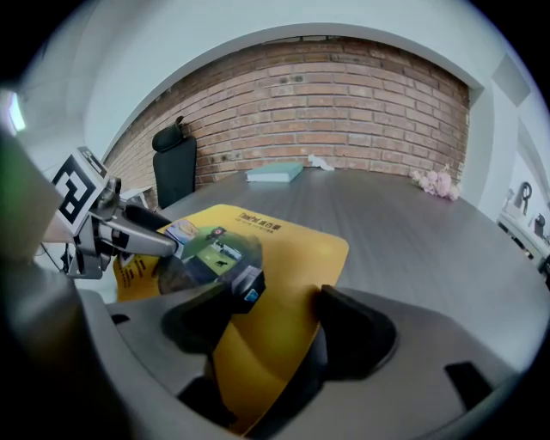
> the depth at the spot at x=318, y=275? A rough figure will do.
12 centimeters
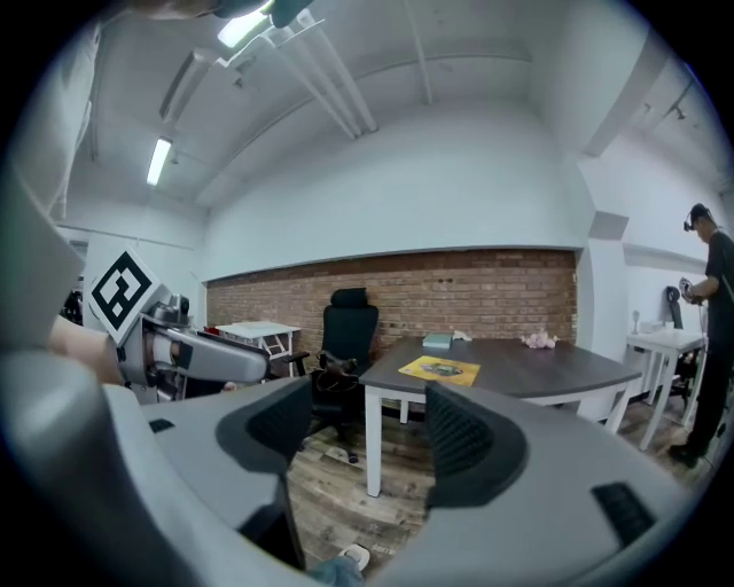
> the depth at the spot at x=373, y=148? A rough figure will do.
138 centimeters
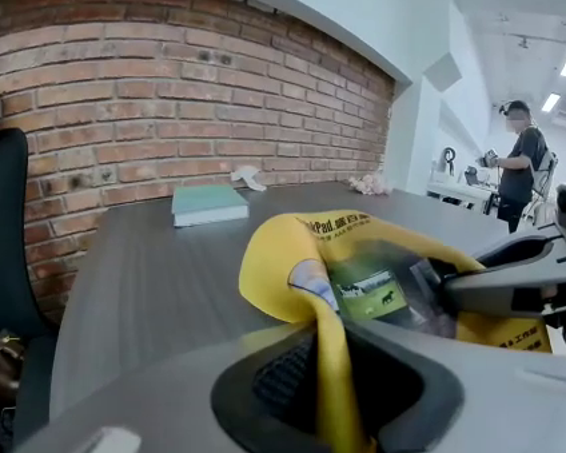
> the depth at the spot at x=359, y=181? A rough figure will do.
77 centimeters
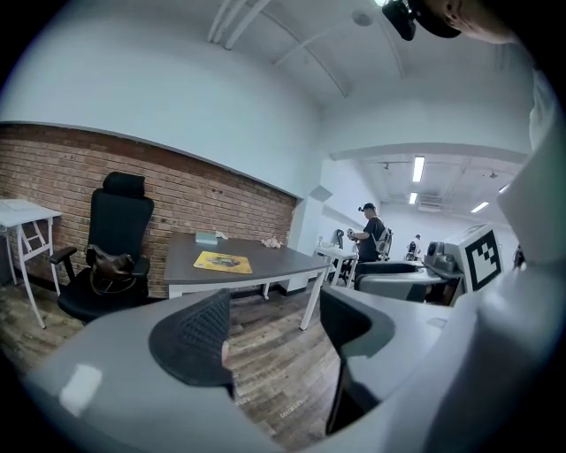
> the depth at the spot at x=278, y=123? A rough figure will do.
135 centimeters
